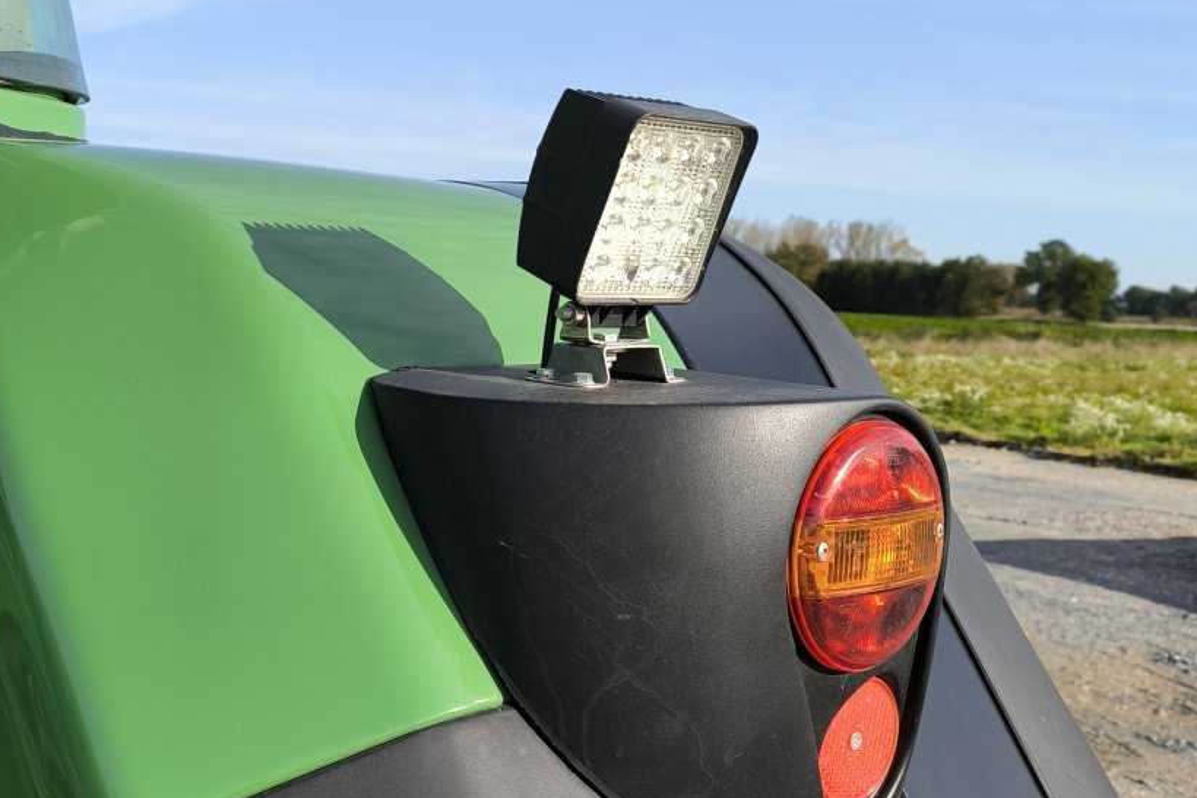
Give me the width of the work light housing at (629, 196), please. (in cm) From the image, the width of the work light housing at (629, 196) is estimated at 11.9 cm.
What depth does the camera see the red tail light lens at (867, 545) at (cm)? The distance from the camera to the red tail light lens at (867, 545) is 119.8 cm.
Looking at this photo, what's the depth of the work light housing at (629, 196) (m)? The z-distance from the camera to the work light housing at (629, 196) is 1.209 m.
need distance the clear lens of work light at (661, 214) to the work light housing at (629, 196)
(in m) The estimated distance from the work light housing at (629, 196) to the clear lens of work light at (661, 214) is 0.028 m.
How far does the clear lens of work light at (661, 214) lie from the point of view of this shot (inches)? From the viewpoint of this photo, the clear lens of work light at (661, 214) is 48.4 in away.
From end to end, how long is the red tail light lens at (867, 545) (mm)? The length of the red tail light lens at (867, 545) is about 130 mm.
